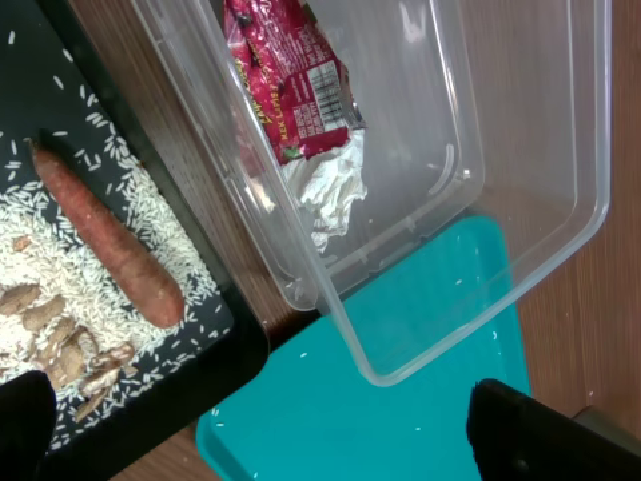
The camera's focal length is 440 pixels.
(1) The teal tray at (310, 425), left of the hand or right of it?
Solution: Right.
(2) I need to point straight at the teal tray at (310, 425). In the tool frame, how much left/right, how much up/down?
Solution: Right: 4.1 cm, then down: 23.6 cm.
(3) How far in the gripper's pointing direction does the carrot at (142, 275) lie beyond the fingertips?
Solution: 14.0 cm.
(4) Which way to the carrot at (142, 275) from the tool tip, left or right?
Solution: Left.
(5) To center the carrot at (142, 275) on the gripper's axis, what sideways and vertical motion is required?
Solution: Left: 6.8 cm, then down: 5.2 cm.
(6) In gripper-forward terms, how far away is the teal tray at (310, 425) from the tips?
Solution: 19.6 cm.
